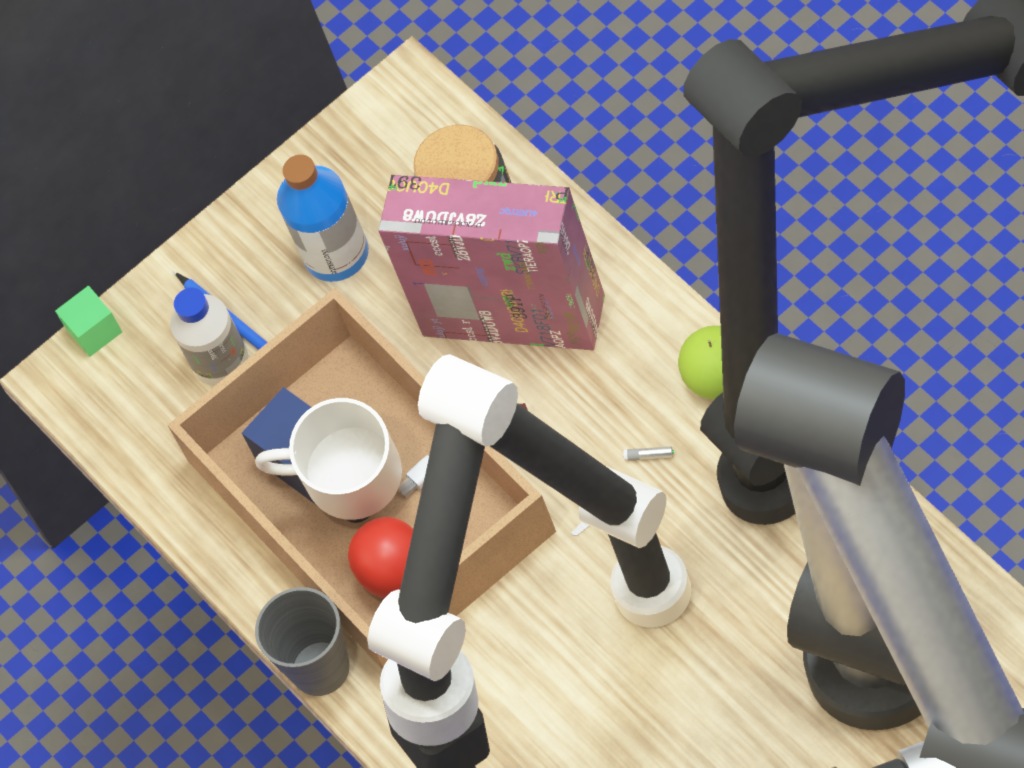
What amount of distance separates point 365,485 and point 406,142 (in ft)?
1.474

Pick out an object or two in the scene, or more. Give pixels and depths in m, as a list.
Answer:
- bottle [206, 335]: 3.576 m
- cup [304, 640]: 3.491 m

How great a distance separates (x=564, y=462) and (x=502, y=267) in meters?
0.416

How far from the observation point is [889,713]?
3.336m

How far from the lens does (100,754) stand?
4.298 m

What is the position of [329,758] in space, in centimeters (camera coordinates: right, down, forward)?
(-19.8, 40.7, 424.5)

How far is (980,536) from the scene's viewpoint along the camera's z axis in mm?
4227

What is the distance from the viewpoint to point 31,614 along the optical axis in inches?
173.05

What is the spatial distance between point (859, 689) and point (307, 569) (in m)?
0.500

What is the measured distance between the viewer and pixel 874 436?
9.704 feet

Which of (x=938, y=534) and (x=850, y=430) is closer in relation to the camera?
(x=850, y=430)

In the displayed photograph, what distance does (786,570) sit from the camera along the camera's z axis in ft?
11.329

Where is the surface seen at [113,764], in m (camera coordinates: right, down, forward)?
(-0.438, 0.418, 4.289)

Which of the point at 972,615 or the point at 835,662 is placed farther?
the point at 835,662

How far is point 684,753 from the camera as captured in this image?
338.9cm

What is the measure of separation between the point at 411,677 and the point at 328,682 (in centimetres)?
45.1

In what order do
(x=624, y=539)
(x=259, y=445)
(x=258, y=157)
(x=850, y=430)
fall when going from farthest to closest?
(x=258, y=157) → (x=259, y=445) → (x=624, y=539) → (x=850, y=430)

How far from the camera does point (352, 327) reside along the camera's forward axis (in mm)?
3606
